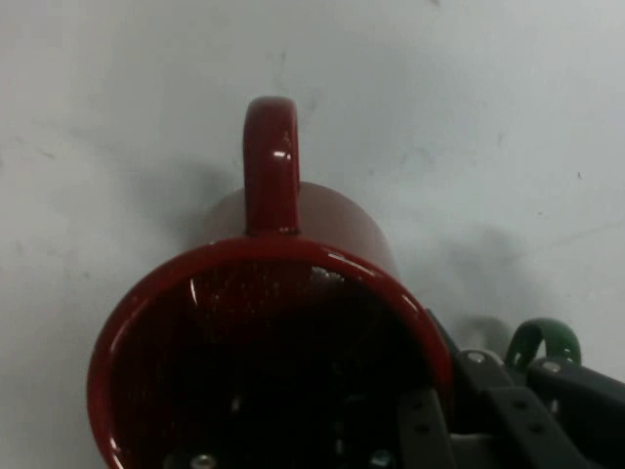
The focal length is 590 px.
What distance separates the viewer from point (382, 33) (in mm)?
256

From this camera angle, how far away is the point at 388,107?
26.0 cm

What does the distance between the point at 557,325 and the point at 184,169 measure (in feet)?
0.563

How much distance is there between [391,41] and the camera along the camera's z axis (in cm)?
25.6

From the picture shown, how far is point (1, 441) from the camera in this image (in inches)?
11.75

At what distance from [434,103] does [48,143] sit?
17.5cm

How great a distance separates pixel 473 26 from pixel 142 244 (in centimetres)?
17.6

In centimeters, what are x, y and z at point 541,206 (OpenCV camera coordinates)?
(10.1, -1.2, 26.3)

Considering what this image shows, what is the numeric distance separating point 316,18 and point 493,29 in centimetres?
7.5

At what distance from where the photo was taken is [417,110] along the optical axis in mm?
260

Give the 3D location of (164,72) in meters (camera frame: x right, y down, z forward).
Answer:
(-0.066, -0.072, 0.265)

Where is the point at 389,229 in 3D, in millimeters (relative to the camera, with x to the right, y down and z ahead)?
(35, -2, 268)

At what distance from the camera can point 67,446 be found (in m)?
0.296

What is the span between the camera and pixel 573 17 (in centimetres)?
25.0

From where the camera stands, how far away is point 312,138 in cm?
26.5

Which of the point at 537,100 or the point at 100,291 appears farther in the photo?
the point at 100,291

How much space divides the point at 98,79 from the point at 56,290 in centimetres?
10.1

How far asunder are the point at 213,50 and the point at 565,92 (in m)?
0.153

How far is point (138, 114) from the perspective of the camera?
0.880 feet
